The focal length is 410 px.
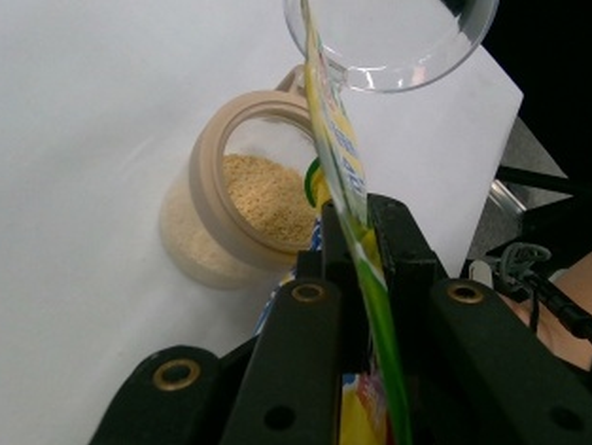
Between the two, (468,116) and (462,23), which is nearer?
(462,23)

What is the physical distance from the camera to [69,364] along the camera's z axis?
8.10 inches

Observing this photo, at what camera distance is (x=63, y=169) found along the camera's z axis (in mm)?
226

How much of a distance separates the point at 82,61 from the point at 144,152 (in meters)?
0.062

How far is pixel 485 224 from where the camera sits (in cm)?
136.7

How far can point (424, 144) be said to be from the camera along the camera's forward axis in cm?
35.4

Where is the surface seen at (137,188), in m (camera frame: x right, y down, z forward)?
(-0.091, -0.020, 0.241)

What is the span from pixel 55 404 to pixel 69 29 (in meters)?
0.204

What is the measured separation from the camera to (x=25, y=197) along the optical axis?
21.5cm

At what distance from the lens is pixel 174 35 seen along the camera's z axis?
27.4cm

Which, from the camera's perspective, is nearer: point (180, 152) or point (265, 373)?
point (265, 373)

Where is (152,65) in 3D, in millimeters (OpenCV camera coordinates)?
(-90, -99, 263)

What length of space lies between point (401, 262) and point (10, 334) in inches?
7.92

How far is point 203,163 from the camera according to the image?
0.535ft

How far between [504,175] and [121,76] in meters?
1.331

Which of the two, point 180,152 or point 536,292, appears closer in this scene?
point 536,292

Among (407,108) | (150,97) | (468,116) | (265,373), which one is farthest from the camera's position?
(468,116)

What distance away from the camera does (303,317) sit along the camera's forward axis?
6.9cm

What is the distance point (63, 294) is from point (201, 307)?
0.228 ft

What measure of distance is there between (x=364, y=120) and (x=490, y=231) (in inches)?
47.88

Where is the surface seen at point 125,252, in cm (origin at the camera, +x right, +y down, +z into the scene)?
(-9.3, 1.7, 23.0)

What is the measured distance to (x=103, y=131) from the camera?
0.240m

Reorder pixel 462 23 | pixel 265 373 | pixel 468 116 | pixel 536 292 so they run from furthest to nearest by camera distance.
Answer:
pixel 468 116
pixel 536 292
pixel 462 23
pixel 265 373
